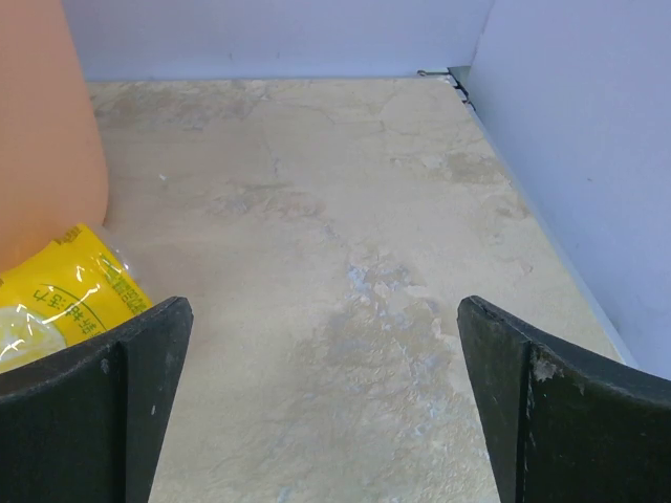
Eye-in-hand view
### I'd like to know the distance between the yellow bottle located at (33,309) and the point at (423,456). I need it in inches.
approx 7.8 in

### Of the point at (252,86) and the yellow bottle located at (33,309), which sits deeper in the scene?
That's the point at (252,86).

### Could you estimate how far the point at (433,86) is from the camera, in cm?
The camera is 48.0 cm from the point at (433,86).

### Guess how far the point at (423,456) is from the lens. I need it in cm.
It's about 23.4 cm away.

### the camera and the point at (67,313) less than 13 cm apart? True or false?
false

